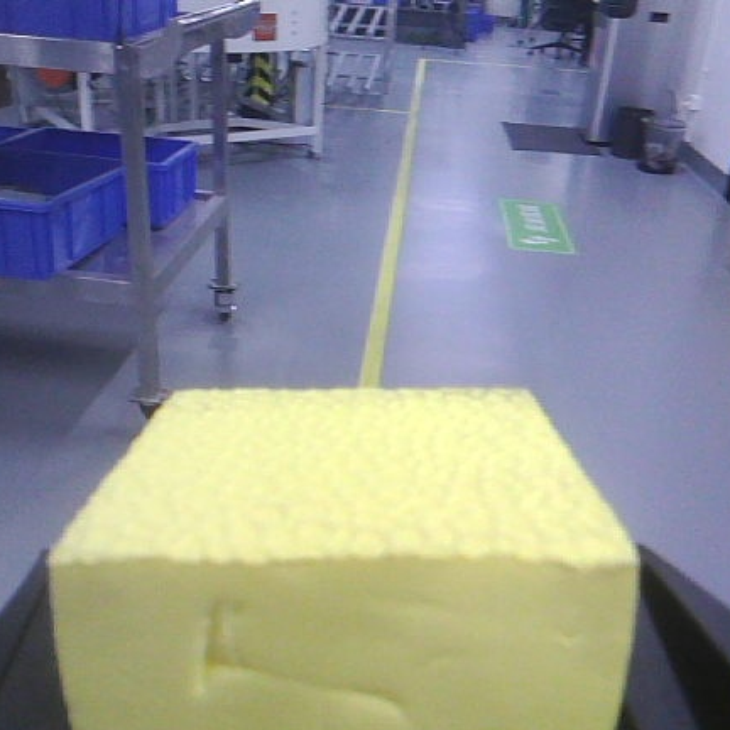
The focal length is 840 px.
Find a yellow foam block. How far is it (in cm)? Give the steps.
Pixel: (343, 592)
Edges: (51, 599), (637, 599)
Size in pixels = 637 - 51 = 586 px
True size ≈ 5.4 cm
Distance = focal length · true size / size in pixels = 840 · 5.4 / 586 = 7.7 cm
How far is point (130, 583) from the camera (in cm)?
7.5
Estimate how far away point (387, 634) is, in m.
0.077
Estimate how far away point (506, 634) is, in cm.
7.7
